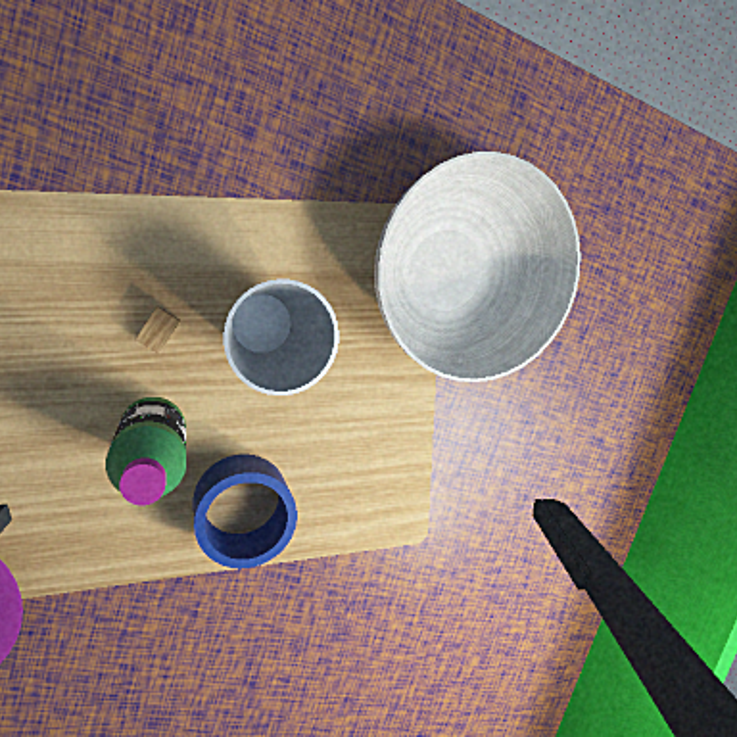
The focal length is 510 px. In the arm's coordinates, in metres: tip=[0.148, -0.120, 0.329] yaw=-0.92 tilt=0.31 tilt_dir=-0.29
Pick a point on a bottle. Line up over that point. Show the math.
Bottle: pixel (148, 451)
Going straight down, the gripper lands at: (201, 319)
Offset right in the picture: about -0.046 m
Offset up in the picture: about -0.083 m
Picture right, in the arm's axes = (cos(yaw), sin(yaw)) = (cos(-0.92), sin(-0.92)) = (0.606, -0.796)
Picture up, in the arm's axes = (-sin(yaw), cos(yaw)) = (0.796, 0.606)
Move = offset right * picture right + offset up * picture up = -0.046 * (0.606, -0.796) + (-0.083) * (0.796, 0.606) = (-0.094, -0.014) m
Target = tip + move = (0.148, -0.120) + (-0.094, -0.014) = (0.054, -0.134) m
Length of the move = sqrt((-0.094)^2 + (-0.014)^2) = 0.095 m
Lined up to begin with (within 0.02 m)? 0.095 >= 0.02, so no
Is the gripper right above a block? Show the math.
Block: pixel (158, 329)
Going straight down, the gripper lands at: (201, 319)
Offset right in the picture: about -0.037 m
Offset up in the picture: about -0.006 m
Picture right, in the arm's axes = (cos(yaw), sin(yaw)) = (cos(-0.92), sin(-0.92)) = (0.606, -0.796)
Picture up, in the arm's axes = (-sin(yaw), cos(yaw)) = (0.796, 0.606)
Move = offset right * picture right + offset up * picture up = -0.037 * (0.606, -0.796) + (-0.006) * (0.796, 0.606) = (-0.027, 0.026) m
Target = tip + move = (0.148, -0.120) + (-0.027, 0.026) = (0.121, -0.094) m
Length of the move = sqrt((-0.027)^2 + 0.026^2) = 0.037 m
Lined up (within 0.02 m)? 0.037 >= 0.02, so no
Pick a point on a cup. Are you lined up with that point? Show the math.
Cup: pixel (281, 336)
Going straight down, the gripper lands at: (201, 319)
Offset right in the picture: about 0.073 m
Offset up in the picture: about -0.019 m
Picture right, in the arm's axes = (cos(yaw), sin(yaw)) = (cos(-0.92), sin(-0.92)) = (0.606, -0.796)
Picture up, in the arm's axes = (-sin(yaw), cos(yaw)) = (0.796, 0.606)
Move = offset right * picture right + offset up * picture up = 0.073 * (0.606, -0.796) + (-0.019) * (0.796, 0.606) = (0.029, -0.070) m
Target = tip + move = (0.148, -0.120) + (0.029, -0.070) = (0.177, -0.190) m
Length of the move = sqrt(0.029^2 + (-0.070)^2) = 0.076 m
Lined up (within 0.02 m)? 0.076 >= 0.02, so no
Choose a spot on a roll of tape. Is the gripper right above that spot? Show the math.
Roll of tape: pixel (254, 540)
Going straight down, the gripper lands at: (201, 319)
Offset right in the picture: about 0.039 m
Offset up in the picture: about -0.218 m
Picture right, in the arm's axes = (cos(yaw), sin(yaw)) = (cos(-0.92), sin(-0.92)) = (0.606, -0.796)
Picture up, in the arm's axes = (-sin(yaw), cos(yaw)) = (0.796, 0.606)
Move = offset right * picture right + offset up * picture up = 0.039 * (0.606, -0.796) + (-0.218) * (0.796, 0.606) = (-0.150, -0.163) m
Target = tip + move = (0.148, -0.120) + (-0.150, -0.163) = (-0.002, -0.283) m
Length of the move = sqrt((-0.150)^2 + (-0.163)^2) = 0.222 m
Lined up (within 0.02 m)? 0.222 >= 0.02, so no
